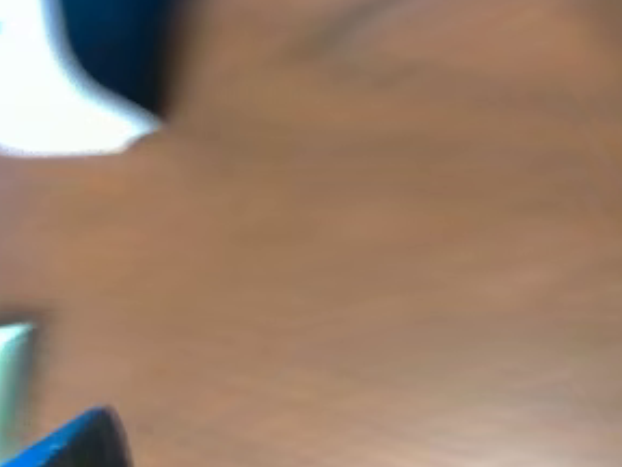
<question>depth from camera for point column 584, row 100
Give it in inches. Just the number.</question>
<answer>8.1</answer>
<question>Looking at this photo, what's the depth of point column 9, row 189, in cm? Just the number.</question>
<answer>35.0</answer>
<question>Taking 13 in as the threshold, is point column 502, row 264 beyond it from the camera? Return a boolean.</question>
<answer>false</answer>
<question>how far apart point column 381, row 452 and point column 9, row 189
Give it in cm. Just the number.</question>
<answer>22.0</answer>
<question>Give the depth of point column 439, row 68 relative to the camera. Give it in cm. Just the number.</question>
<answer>23.5</answer>
